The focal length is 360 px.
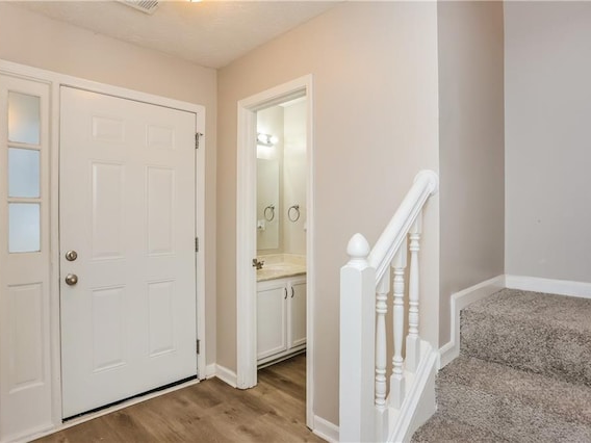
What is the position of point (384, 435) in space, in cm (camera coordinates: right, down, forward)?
(33, 79, 133)

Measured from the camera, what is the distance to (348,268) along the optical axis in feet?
3.97

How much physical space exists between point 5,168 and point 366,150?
6.58 feet

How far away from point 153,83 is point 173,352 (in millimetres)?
1993

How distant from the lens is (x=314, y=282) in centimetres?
219

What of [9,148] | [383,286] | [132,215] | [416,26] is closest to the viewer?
[383,286]

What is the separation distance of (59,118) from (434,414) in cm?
259

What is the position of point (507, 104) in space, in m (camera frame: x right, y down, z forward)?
(1.32, -0.73, 2.25)

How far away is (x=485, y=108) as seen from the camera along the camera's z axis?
203 cm

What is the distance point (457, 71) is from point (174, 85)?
1974mm

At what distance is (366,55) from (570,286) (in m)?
1.74

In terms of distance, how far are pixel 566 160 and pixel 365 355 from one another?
1.77 metres

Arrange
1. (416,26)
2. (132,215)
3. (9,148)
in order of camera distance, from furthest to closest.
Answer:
(132,215) → (9,148) → (416,26)

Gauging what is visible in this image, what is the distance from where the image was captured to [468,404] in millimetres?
1452

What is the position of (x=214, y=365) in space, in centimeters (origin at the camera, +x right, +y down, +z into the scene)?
(-66, 118, 294)

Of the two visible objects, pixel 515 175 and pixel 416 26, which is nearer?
pixel 416 26

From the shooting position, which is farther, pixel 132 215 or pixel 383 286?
pixel 132 215

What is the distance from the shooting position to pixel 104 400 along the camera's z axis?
237 cm

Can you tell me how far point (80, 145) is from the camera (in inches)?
89.3

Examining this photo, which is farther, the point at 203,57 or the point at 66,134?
the point at 203,57

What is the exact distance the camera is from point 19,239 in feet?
6.78

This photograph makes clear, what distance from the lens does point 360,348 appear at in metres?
1.20

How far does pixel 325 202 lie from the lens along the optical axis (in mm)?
2150
